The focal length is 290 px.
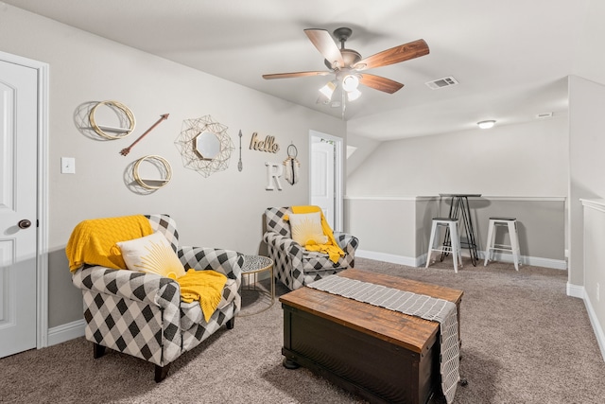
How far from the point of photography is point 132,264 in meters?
1.83

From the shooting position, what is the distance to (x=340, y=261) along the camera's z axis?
3.04 meters

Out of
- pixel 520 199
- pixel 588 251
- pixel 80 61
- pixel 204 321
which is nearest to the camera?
pixel 204 321

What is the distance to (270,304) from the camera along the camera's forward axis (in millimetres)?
2766

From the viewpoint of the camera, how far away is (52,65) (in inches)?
80.3

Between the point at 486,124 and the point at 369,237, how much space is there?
2670mm

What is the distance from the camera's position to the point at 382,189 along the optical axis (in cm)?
678

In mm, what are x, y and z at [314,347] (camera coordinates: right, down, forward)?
(67, 822, 1659)

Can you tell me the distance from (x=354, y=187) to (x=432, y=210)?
2.60 meters

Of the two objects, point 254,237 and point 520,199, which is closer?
point 254,237

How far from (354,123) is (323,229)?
7.58 feet

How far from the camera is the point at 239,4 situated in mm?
1893

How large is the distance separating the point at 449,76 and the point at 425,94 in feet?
1.78

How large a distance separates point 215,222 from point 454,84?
9.92 feet

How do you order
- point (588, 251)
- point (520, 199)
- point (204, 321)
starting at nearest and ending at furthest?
1. point (204, 321)
2. point (588, 251)
3. point (520, 199)

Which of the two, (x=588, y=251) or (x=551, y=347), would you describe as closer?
(x=551, y=347)

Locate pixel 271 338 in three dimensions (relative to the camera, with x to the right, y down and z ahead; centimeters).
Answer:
(-22, 99, 214)

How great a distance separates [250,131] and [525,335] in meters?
3.12

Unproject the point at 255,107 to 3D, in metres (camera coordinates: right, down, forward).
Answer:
(-0.55, -1.11, 3.45)

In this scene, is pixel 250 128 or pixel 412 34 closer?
pixel 412 34

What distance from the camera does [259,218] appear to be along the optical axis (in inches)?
138

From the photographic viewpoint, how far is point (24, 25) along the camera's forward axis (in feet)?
6.35

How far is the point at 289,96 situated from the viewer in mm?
3633
